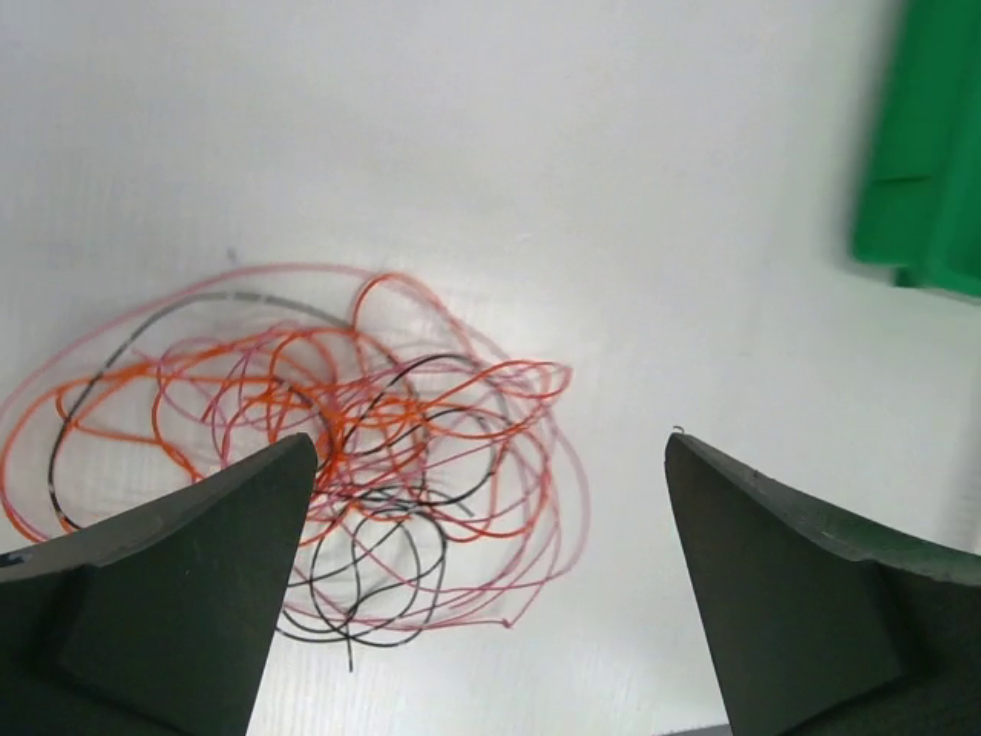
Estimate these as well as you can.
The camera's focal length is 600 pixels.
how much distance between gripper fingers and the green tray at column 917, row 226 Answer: Roughly 13.1 in.
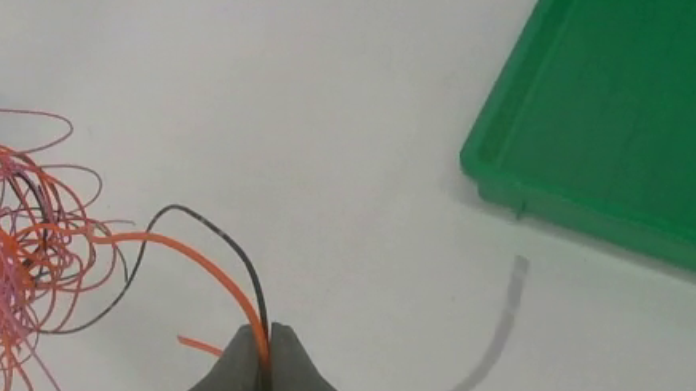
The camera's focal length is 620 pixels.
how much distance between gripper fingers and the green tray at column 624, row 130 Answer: Roughly 17.6 in.
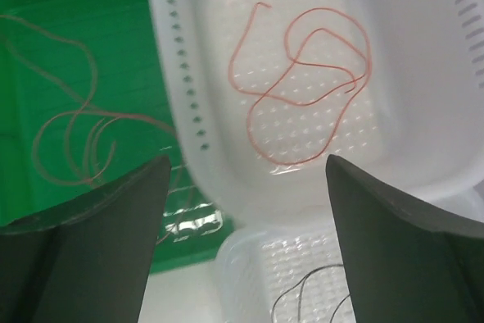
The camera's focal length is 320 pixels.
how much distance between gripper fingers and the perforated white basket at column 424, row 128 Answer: Roughly 12.1 in.
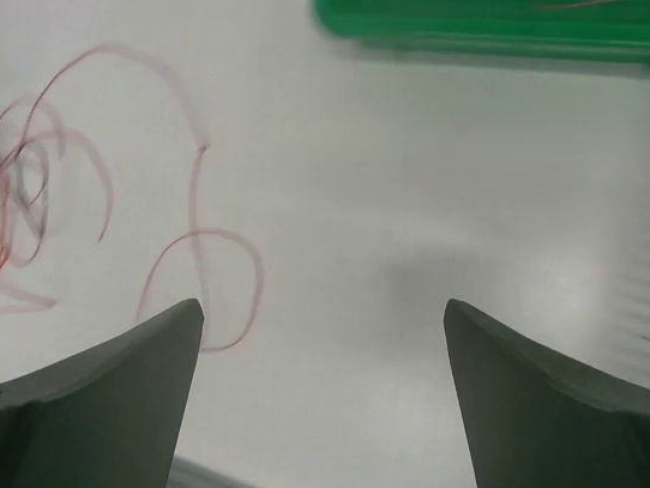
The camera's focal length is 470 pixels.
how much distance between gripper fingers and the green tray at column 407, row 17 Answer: Roughly 7.9 in.
